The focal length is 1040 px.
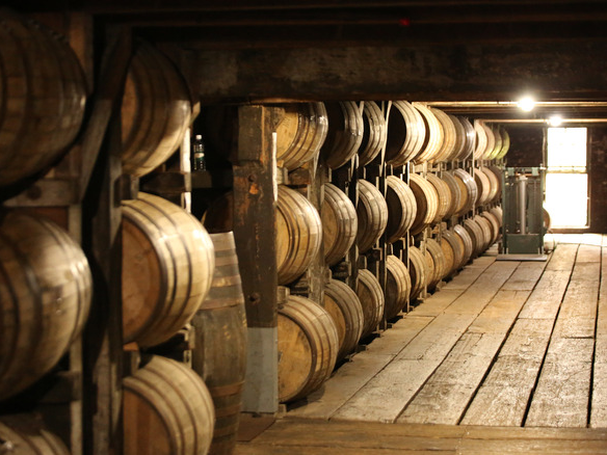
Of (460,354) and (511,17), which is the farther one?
(460,354)

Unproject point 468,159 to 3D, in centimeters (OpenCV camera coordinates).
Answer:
(277, -115, 1754)

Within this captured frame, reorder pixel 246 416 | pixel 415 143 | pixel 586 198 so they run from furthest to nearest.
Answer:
1. pixel 586 198
2. pixel 415 143
3. pixel 246 416

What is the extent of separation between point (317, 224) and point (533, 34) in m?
2.48

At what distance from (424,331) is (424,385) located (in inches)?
102

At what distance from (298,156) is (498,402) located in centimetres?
230

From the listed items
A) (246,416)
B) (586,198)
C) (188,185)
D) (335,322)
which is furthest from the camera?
(586,198)

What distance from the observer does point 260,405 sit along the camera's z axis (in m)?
6.98

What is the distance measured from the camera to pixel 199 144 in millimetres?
8437

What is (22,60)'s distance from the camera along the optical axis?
3.76 m

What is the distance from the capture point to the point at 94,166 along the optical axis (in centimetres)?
460

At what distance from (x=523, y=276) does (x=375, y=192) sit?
21.9 ft

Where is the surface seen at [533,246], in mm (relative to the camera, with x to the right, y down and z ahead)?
(4183, 349, 18920)

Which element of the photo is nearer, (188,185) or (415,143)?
(188,185)

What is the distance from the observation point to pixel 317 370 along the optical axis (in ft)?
23.5

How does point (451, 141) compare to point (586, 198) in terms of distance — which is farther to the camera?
point (586, 198)

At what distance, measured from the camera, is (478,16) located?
475cm

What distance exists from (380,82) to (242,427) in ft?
8.18

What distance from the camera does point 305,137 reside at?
23.7ft

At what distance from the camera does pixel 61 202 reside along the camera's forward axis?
437cm

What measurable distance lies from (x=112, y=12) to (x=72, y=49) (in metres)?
0.24

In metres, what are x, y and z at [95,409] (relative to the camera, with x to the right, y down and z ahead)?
(-0.93, 0.82, 4.67)

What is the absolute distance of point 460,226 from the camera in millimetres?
16012
